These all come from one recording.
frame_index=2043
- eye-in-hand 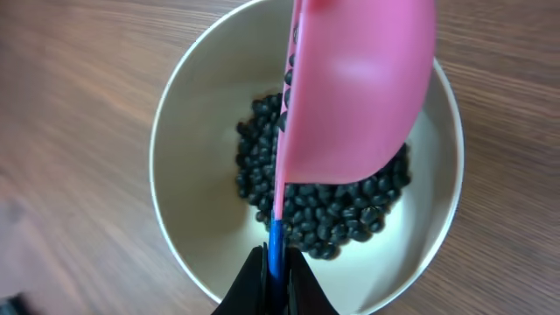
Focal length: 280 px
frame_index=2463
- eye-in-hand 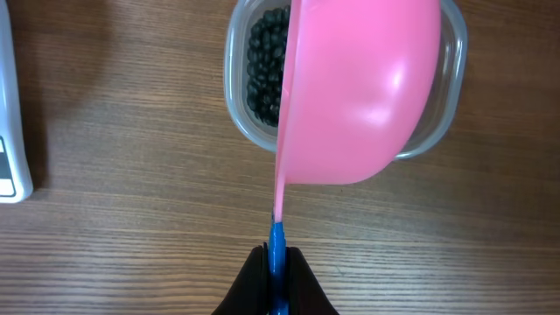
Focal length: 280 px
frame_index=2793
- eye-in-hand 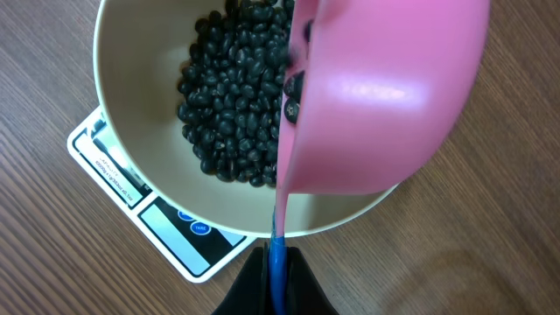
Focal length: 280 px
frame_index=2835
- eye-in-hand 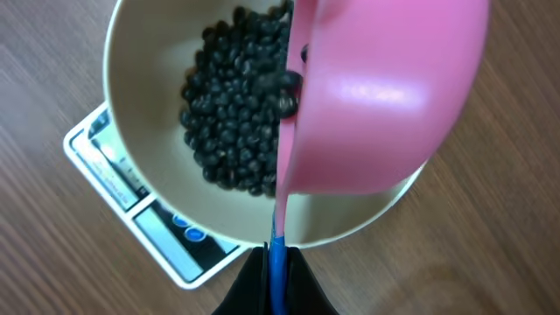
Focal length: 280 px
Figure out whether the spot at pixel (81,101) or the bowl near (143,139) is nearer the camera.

The bowl near (143,139).

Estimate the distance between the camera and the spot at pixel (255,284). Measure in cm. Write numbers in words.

Seven centimetres.

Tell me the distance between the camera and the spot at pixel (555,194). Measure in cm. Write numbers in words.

Twenty-seven centimetres.

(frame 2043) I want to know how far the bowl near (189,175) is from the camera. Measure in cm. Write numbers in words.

Nineteen centimetres.

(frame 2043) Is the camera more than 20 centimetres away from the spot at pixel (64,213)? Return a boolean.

True

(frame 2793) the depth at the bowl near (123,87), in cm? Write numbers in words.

Fourteen centimetres.

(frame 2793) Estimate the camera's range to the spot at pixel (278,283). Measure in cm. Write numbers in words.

Seven centimetres.

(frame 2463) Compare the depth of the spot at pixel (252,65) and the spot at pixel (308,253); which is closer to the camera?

The spot at pixel (252,65).

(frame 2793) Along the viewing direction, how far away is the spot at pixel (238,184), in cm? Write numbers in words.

Eighteen centimetres.

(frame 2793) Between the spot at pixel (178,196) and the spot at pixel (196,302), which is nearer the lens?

The spot at pixel (178,196).

